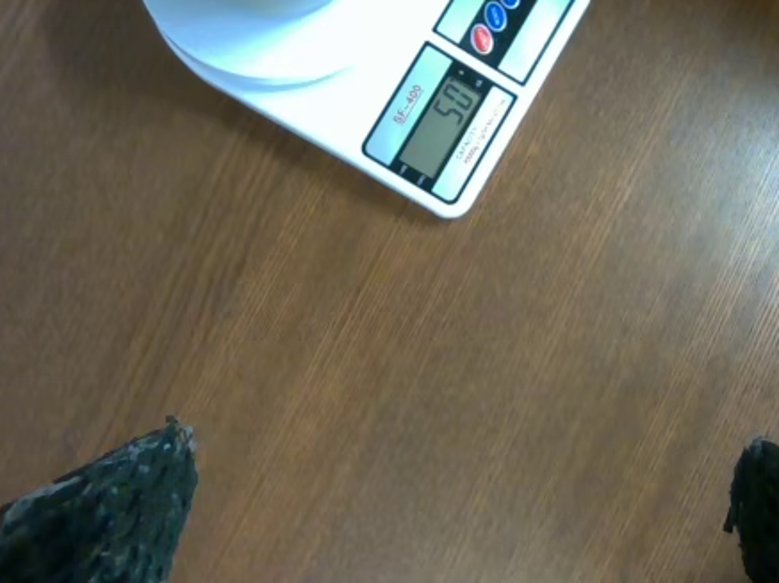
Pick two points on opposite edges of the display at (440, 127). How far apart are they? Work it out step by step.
Physical span ≈ 5.1 cm
Edges: (417, 168), (466, 84)
Apparent span = sqrt((466 - 417)^2 + (168 - 84)^2) = 97 px
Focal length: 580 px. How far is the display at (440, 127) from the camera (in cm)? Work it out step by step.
Distance = focal length * physical span / apparent span = 580 * 5.1 / 97 = 30.5 cm
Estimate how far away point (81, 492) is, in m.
0.070
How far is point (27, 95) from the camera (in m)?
0.319
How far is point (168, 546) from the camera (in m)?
0.087
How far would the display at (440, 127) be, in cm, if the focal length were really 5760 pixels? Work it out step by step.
Distance = focal length * physical span / apparent span = 5760 * 5.1 / 97 = 302.8 cm
